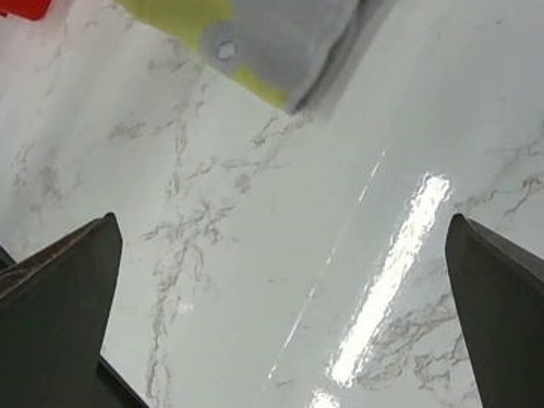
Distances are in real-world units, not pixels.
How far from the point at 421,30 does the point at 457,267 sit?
231 millimetres

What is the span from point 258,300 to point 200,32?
18.3 centimetres

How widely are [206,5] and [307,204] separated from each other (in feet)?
0.51

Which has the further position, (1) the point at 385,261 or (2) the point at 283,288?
(2) the point at 283,288

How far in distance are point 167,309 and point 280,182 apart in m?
0.12

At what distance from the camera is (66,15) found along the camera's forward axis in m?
0.52

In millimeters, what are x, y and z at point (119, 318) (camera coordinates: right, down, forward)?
(-112, 84, 443)

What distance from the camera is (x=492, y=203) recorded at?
1.008 feet

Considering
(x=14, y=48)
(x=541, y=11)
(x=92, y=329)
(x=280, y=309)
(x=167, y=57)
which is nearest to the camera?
(x=92, y=329)

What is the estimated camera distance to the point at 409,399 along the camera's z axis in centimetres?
32.2

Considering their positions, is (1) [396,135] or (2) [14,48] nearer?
(1) [396,135]

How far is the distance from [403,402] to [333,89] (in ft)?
0.61

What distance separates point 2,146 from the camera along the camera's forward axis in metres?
0.55

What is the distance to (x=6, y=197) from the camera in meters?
0.54

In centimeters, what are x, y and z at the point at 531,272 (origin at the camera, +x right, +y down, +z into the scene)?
(4.7, 1.2, 10.5)

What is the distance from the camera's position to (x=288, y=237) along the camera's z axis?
1.221 ft

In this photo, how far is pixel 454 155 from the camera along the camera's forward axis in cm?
32.0

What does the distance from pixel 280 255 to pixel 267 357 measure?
2.47 inches

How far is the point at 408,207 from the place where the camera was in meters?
0.33

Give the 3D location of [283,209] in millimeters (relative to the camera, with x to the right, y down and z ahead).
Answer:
(8, 3, 376)

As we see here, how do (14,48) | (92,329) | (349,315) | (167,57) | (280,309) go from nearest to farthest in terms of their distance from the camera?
(92,329) < (349,315) < (280,309) < (167,57) < (14,48)

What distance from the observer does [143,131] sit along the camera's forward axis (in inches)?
17.78

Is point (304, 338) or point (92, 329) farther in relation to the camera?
point (304, 338)
